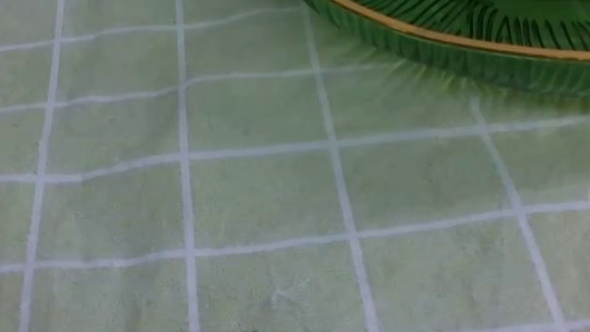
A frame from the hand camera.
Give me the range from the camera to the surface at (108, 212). 30.8 cm.
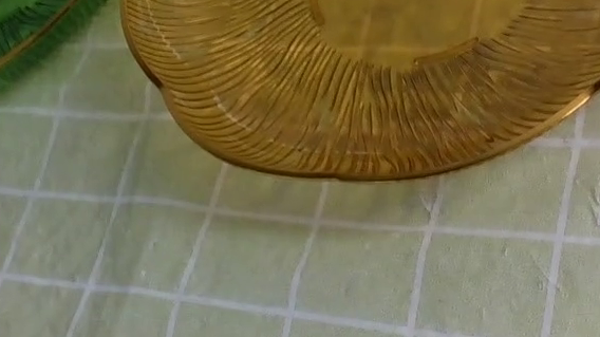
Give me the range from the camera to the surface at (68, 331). 40.3 cm.
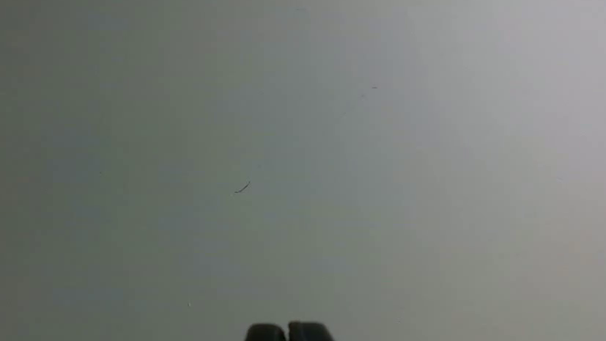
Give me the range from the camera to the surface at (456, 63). 83.1 cm.
